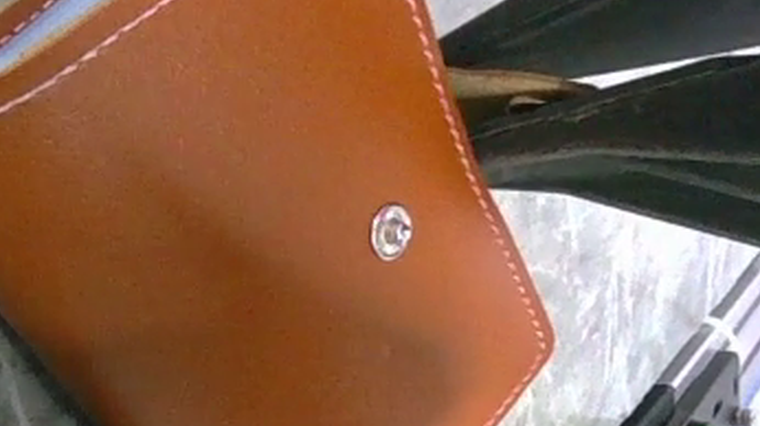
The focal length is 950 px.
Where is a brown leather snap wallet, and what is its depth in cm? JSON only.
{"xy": [183, 163], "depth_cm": 12.4}
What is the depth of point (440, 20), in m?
0.229
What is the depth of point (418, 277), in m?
0.155
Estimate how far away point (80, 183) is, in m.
0.118
